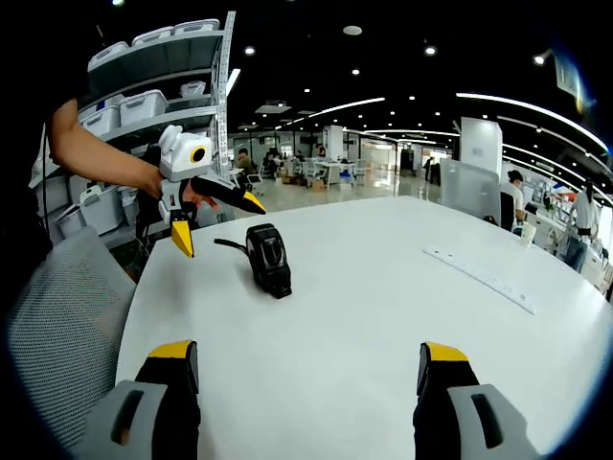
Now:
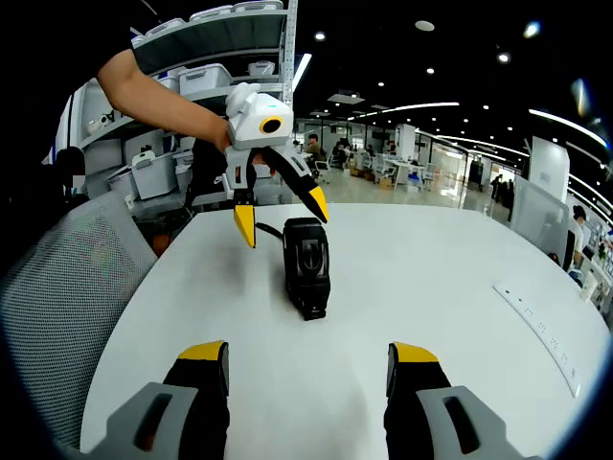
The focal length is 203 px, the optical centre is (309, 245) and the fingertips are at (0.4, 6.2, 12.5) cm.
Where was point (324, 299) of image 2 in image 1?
[288, 280]
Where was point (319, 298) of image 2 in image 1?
[284, 280]
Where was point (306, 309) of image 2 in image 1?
[276, 290]
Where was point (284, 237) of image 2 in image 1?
[247, 243]
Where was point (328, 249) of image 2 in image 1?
[282, 243]
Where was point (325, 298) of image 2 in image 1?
[288, 280]
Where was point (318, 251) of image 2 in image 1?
[277, 245]
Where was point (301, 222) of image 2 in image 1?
[260, 228]
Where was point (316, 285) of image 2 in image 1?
[279, 270]
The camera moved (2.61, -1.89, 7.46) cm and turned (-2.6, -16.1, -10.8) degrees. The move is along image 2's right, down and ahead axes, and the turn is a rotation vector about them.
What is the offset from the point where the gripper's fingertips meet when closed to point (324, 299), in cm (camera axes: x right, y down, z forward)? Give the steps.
Match in image 1: (288, 280)
Lens distortion: small
Without the rotation = (288, 280) rotated by (2.6, 16.1, 10.8) degrees = (340, 272)
Disparity in y = 272 - 299 = -27 px
Pixels from centre = 272 - 245 = 27 px
Depth = (focal length · move down - pixels from centre · move ahead) / disparity = (203 · (-1.89) - 27 · 7.46) / (-27) = (-383.67 - 201.42) / (-27) = -585.09 / (-27) = 21.7 cm
Right of the camera ≈ 1.7 cm
Down from the camera ≈ 5.9 cm
Offset = (right, down, depth) - fingertips = (1.7, 5.9, 21.7) - (0.4, 6.2, 12.5) = (1.3, -0.3, 9.2) cm
Between the fingers? no
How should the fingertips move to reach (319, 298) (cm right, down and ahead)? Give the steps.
Match in image 1: (284, 280)
Lens distortion: small
Without the rotation = (284, 280) rotated by (2.6, 16.1, 10.8) degrees = (336, 271)
Disparity in y = 271 - 298 = -27 px
Pixels from centre = 271 - 245 = 26 px
Depth = (focal length · move down - pixels from centre · move ahead) / disparity = (203 · (-1.89) - 26 · 7.46) / (-27) = (-383.67 - 193.96) / (-27) = -577.63 / (-27) = 21.4 cm
Right of the camera = (x - centre x) · depth / focal length = (319 - 309) · 21.4 / 203 = 1.1 cm
Down from the camera = (y - centre y) · depth / focal length = (298 - 245) · 21.4 / 203 = 5.6 cm
Offset = (right, down, depth) - fingertips = (1.1, 5.6, 21.4) - (0.4, 6.2, 12.5) = (0.7, -0.6, 8.9) cm
Between the fingers? no
